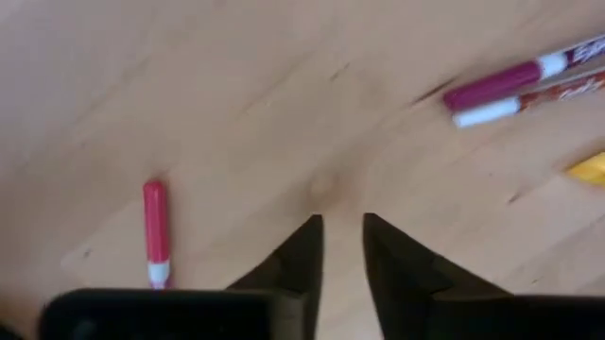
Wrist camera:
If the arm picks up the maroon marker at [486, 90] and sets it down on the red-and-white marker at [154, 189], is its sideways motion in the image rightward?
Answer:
No
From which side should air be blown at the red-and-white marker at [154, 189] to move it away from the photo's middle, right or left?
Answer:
Right
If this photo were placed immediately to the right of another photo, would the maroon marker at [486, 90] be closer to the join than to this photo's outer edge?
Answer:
No
